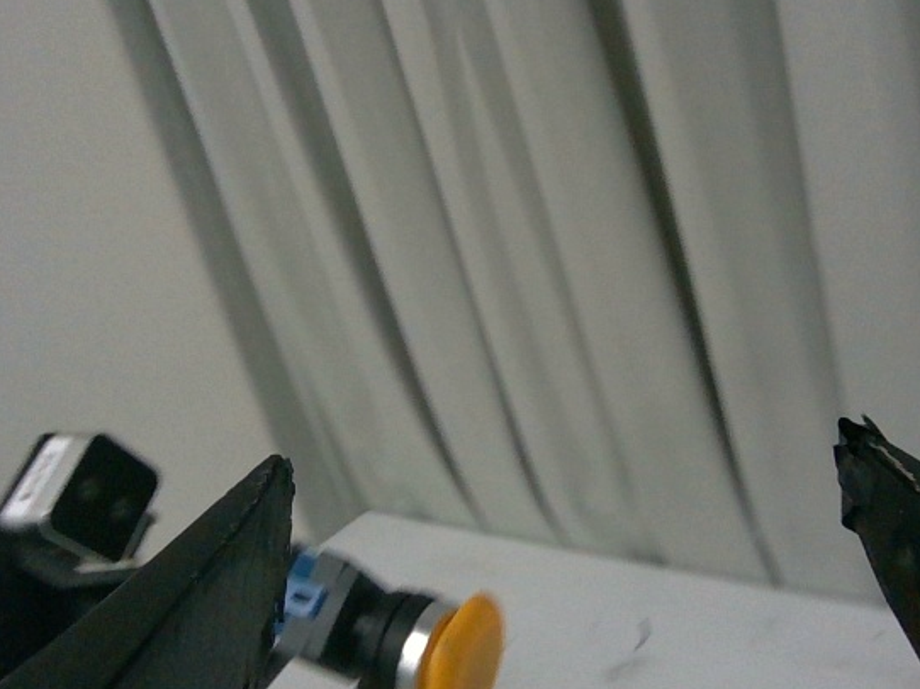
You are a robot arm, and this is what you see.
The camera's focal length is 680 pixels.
the yellow button from gripper fingertips (millimeters) = 133
